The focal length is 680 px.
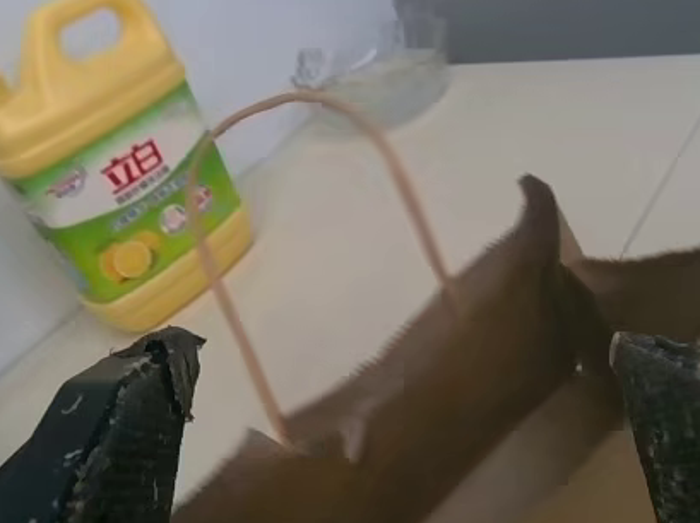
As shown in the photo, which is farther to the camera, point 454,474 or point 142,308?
point 142,308

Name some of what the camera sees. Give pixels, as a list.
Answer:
- thin tan cord handle (404, 190)

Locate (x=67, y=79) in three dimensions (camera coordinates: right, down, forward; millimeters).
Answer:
(-179, -116, 432)

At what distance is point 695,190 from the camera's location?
435mm

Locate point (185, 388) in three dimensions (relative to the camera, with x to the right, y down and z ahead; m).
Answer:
(-0.024, 0.019, 0.099)

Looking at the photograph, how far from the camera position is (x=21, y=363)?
0.528 m

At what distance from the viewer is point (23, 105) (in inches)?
16.54

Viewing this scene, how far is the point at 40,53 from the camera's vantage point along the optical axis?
0.430m

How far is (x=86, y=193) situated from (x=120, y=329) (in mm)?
113

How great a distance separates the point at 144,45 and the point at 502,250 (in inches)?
13.13

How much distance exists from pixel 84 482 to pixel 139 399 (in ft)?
0.055

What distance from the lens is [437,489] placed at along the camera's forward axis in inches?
10.58

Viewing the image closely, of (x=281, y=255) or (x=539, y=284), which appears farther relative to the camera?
(x=281, y=255)

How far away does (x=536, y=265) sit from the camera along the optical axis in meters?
0.239

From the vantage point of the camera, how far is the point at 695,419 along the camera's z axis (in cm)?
7.9

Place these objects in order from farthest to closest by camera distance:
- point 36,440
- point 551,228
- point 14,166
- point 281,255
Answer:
point 281,255 → point 14,166 → point 551,228 → point 36,440

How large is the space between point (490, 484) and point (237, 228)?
1.053 ft

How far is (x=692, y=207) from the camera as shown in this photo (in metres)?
0.422
